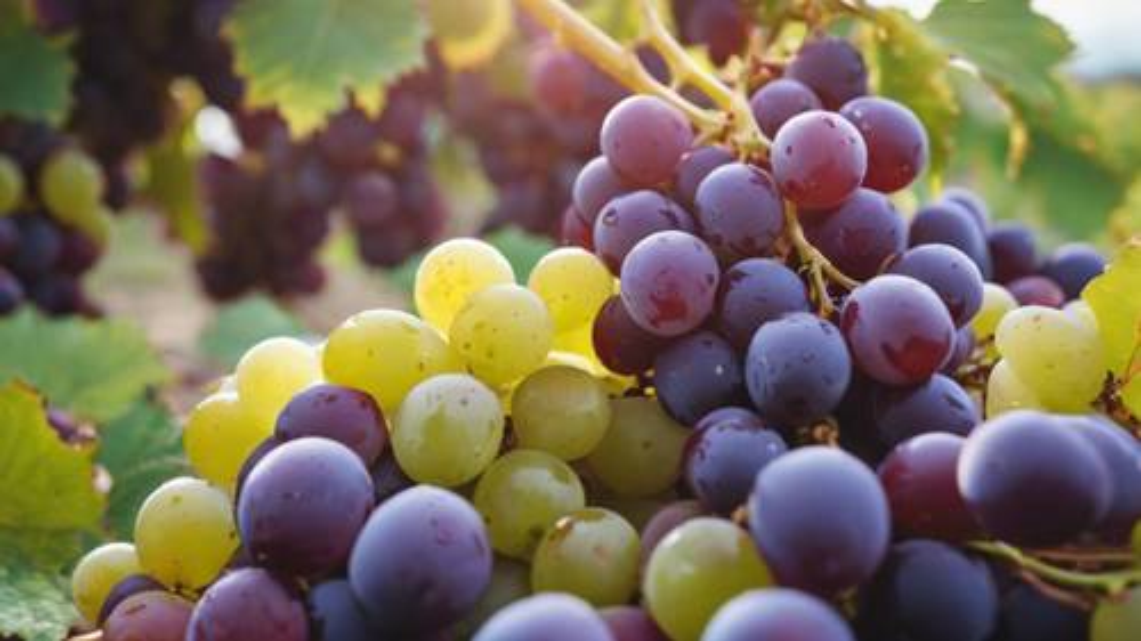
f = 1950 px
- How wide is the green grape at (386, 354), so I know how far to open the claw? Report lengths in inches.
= 0.6
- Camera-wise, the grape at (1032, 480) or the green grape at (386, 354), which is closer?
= grape
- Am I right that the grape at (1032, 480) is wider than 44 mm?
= No
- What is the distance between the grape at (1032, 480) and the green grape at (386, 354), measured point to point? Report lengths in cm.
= 10.5
